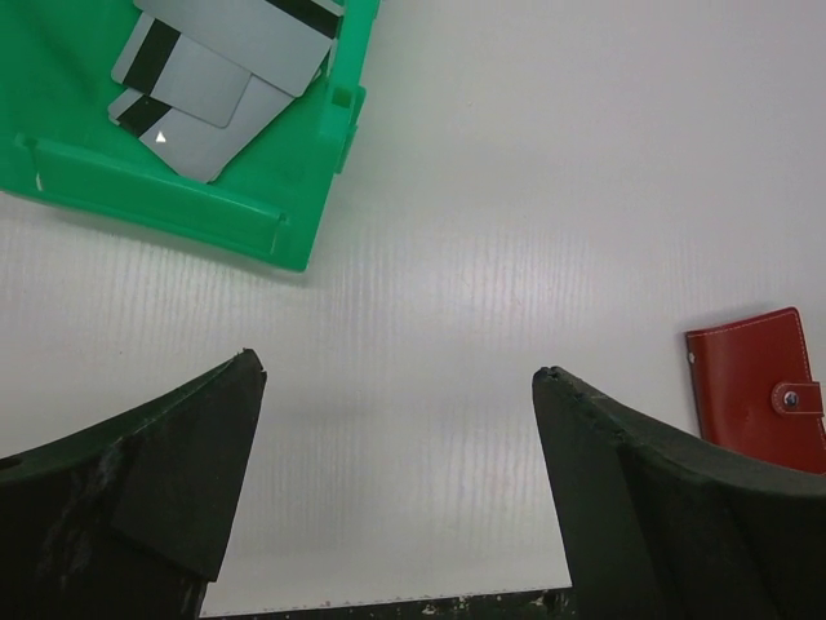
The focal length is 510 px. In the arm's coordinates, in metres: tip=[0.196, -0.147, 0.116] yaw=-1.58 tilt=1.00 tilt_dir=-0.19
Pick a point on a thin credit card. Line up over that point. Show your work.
Thin credit card: pixel (161, 63)
Spot straight below the gripper: (346, 374)
Offset right in the picture ≈ -0.088 m
Offset up in the picture ≈ 0.144 m
Picture right, in the arm's axes = (cos(yaw), sin(yaw)) = (cos(-1.58), sin(-1.58)) = (-0.009, -1.000)
Picture up, in the arm's axes = (-sin(yaw), cos(yaw)) = (1.000, -0.009)
Move = offset right × picture right + offset up × picture up = -0.088 × (-0.009, -1.000) + 0.144 × (1.000, -0.009) = (0.145, 0.087) m
Goal = tip + move = (0.196, -0.147) + (0.145, 0.087) = (0.341, -0.060) m
Length of the move = √(0.145² + 0.087²) = 0.169 m
Lined up to begin with (within 0.02 m)? 0.169 ≥ 0.02, so no
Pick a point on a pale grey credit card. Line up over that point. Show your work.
Pale grey credit card: pixel (196, 147)
Spot straight below the gripper: (346, 374)
Offset right in the picture ≈ -0.072 m
Offset up in the picture ≈ 0.105 m
Picture right, in the arm's axes = (cos(yaw), sin(yaw)) = (cos(-1.58), sin(-1.58)) = (-0.009, -1.000)
Picture up, in the arm's axes = (-sin(yaw), cos(yaw)) = (1.000, -0.009)
Move = offset right × picture right + offset up × picture up = -0.072 × (-0.009, -1.000) + 0.105 × (1.000, -0.009) = (0.106, 0.071) m
Goal = tip + move = (0.196, -0.147) + (0.106, 0.071) = (0.302, -0.076) m
Length of the move = √(0.106² + 0.071²) = 0.128 m
Lined up to begin with (within 0.02 m)? 0.128 ≥ 0.02, so no
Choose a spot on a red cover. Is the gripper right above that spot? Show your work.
Red cover: pixel (755, 390)
Spot straight below the gripper: (346, 374)
Offset right in the picture ≈ 0.234 m
Offset up in the picture ≈ -0.012 m
Picture right, in the arm's axes = (cos(yaw), sin(yaw)) = (cos(-1.58), sin(-1.58)) = (-0.009, -1.000)
Picture up, in the arm's axes = (-sin(yaw), cos(yaw)) = (1.000, -0.009)
Move = offset right × picture right + offset up × picture up = 0.234 × (-0.009, -1.000) + (-0.012) × (1.000, -0.009) = (-0.014, -0.234) m
Goal = tip + move = (0.196, -0.147) + (-0.014, -0.234) = (0.182, -0.381) m
Length of the move = √((-0.014)² + (-0.234)²) = 0.234 m
Lined up (within 0.02 m)? 0.234 ≥ 0.02, so no
